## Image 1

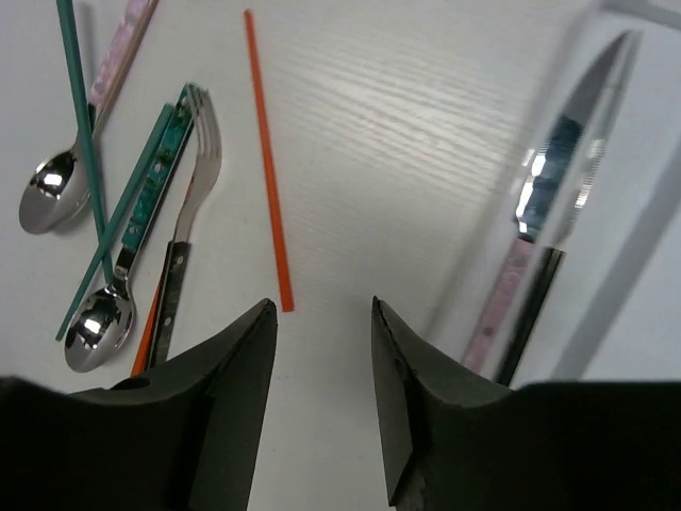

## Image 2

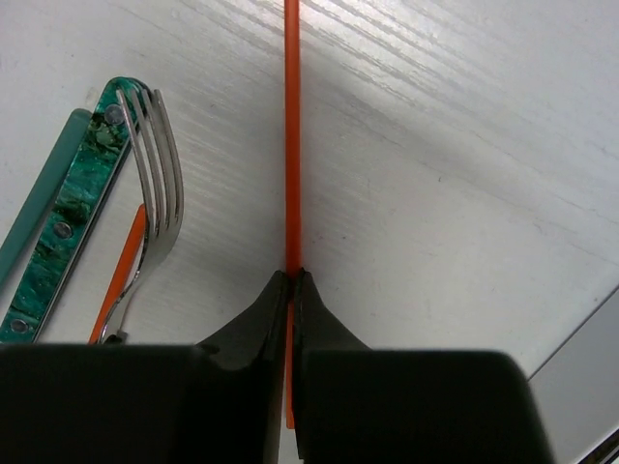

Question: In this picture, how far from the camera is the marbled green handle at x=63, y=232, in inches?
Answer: 5.1in.

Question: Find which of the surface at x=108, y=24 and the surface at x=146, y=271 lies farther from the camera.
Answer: The farther one is the surface at x=146, y=271.

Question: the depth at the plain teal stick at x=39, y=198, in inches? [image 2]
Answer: 5.1in.

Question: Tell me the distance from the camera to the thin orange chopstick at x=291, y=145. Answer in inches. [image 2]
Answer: The depth is 5.0in.

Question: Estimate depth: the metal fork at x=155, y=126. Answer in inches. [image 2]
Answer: Estimated at 4.8in.

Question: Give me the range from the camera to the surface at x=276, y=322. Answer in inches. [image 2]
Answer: About 3.7in from the camera.

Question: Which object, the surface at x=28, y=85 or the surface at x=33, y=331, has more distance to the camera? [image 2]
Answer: I'd go with the surface at x=33, y=331.

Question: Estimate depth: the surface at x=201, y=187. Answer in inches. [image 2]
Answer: Close to 5.2in.

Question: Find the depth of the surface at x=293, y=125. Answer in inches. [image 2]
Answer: It's roughly 4.9in from the lens.

